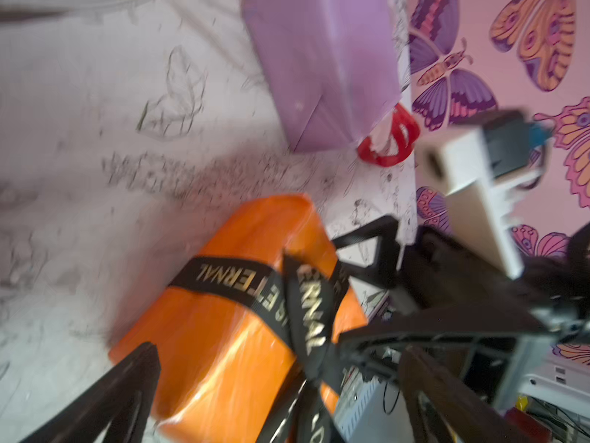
the point at x=197, y=251 distance from viewpoint - 7.4 inches
the point at x=146, y=224 z-depth - 6.2 inches
depth at the point at x=40, y=380 - 4.8 inches
viewer distance to the point at x=474, y=243 - 6.8 inches
the point at x=53, y=158 distance to camera - 4.8 inches
measured depth of the point at x=562, y=422 - 27.8 inches
the point at x=212, y=135 distance from viewpoint - 7.7 inches
